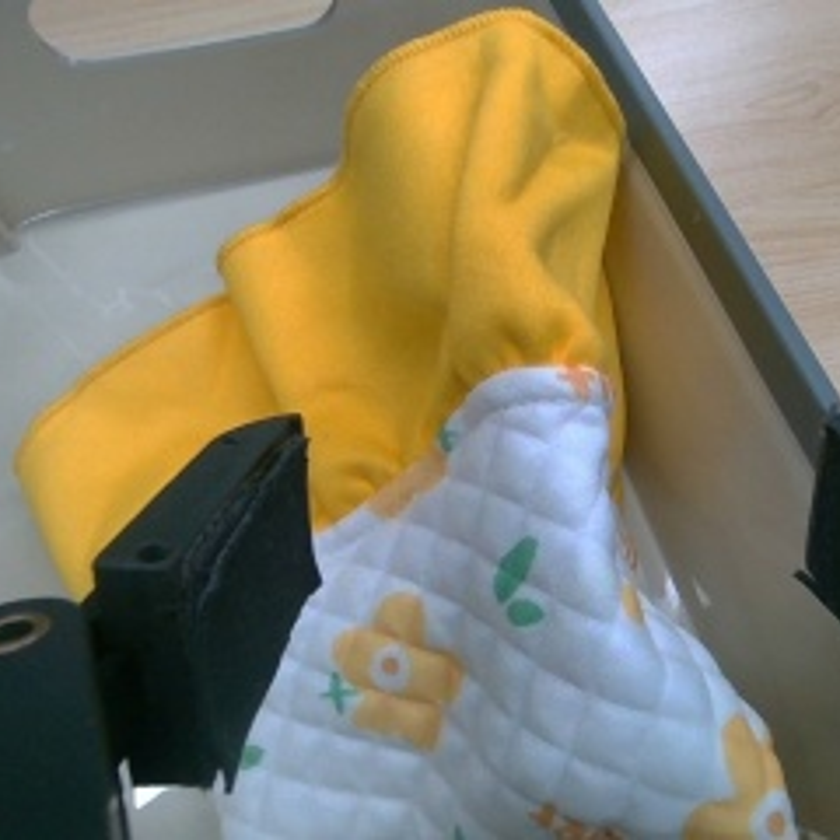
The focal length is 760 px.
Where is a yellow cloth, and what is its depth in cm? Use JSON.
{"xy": [418, 281], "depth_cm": 14.9}
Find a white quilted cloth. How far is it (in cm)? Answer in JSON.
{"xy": [502, 705], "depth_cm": 13.0}
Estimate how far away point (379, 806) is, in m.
0.153
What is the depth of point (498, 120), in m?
0.143
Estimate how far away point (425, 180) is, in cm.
14.6
